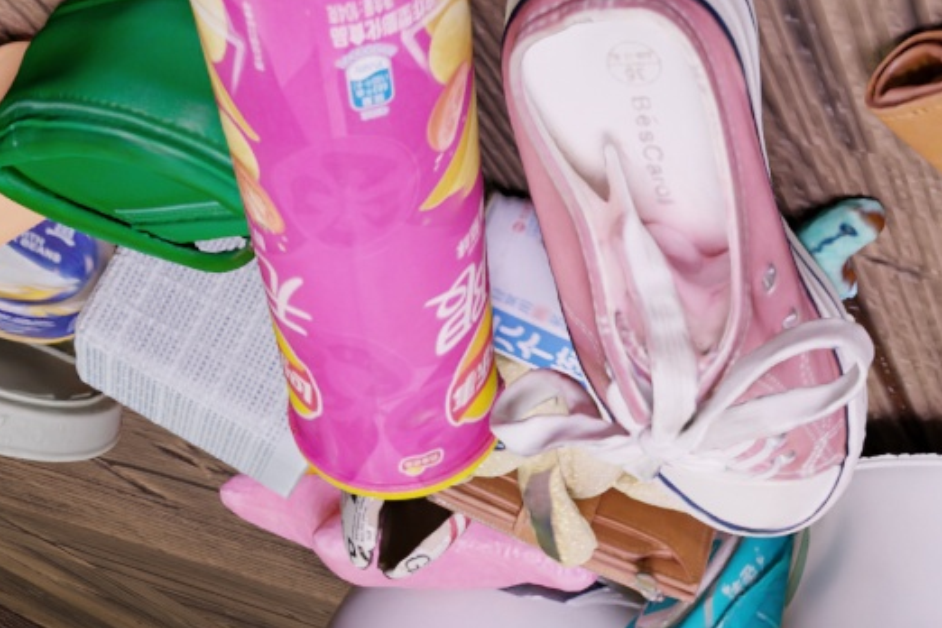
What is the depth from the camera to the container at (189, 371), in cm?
71.9
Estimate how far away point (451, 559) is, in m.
0.86
